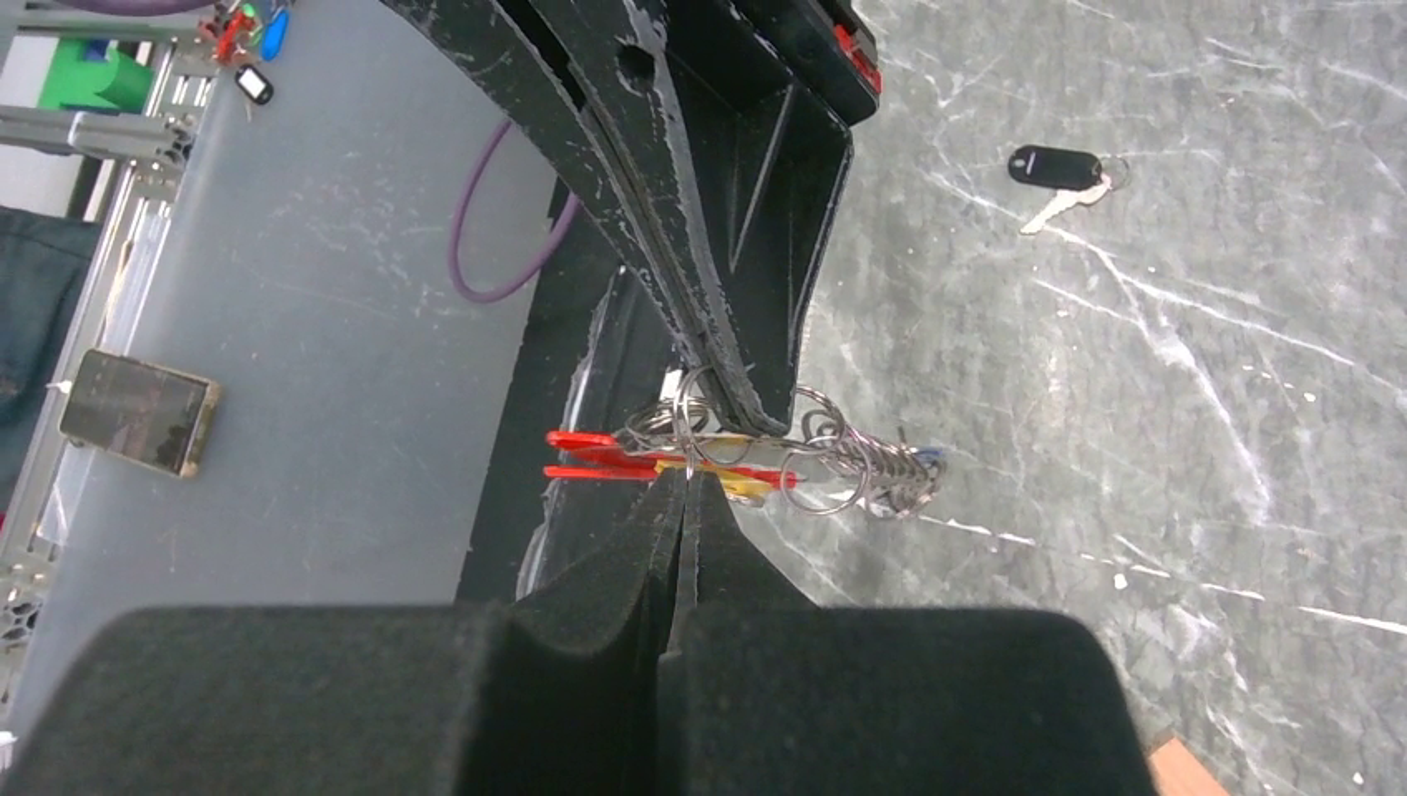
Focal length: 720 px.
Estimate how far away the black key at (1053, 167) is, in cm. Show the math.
Physical size ≈ 4.8 cm
Opposite edges: (1009, 162), (1100, 174)
Size in the image = √((1100 - 1009)² + (174 - 162)²) = 92 px
Distance from the camera = focal length · physical size / size in the image = 720 · 4.8 / 92 = 37.6 cm
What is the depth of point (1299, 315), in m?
0.36
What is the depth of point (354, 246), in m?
0.55
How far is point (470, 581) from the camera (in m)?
0.47
